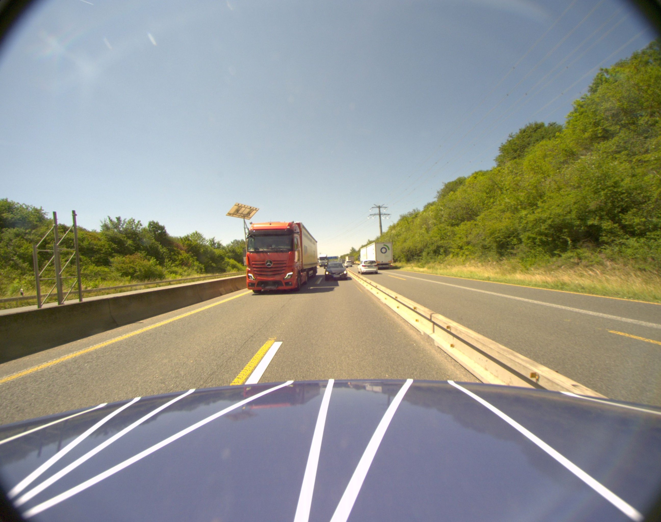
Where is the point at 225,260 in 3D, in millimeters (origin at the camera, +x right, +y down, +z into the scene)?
(-28643, -954, 62609)

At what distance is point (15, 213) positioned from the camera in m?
27.1

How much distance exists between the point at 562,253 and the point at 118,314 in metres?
20.1

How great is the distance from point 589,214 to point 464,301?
9729mm

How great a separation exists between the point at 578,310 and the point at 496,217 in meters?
13.2

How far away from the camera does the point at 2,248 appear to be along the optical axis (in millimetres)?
23288

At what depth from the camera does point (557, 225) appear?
40.7 feet

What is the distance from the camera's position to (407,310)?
5457 millimetres

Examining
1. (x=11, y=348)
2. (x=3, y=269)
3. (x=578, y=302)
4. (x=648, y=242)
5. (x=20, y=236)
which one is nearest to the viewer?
(x=11, y=348)

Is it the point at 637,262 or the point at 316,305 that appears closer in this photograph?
the point at 316,305

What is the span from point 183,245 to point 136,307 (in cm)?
5214

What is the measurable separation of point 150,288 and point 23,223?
1519 cm

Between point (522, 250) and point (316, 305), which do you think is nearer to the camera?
point (316, 305)

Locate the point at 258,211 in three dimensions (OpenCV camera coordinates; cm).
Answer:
(-664, -472, 2098)

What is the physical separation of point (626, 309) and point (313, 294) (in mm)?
10719

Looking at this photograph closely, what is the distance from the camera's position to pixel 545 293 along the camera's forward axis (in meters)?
9.37

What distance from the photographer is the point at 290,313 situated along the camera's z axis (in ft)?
25.0

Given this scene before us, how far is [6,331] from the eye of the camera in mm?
4298

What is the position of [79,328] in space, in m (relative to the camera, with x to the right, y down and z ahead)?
(-5.97, 1.54, 5.50)

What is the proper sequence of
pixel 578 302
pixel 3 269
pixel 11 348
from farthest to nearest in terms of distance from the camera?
pixel 3 269
pixel 578 302
pixel 11 348

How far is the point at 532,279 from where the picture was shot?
475 inches

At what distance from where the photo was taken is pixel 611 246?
35.3 feet
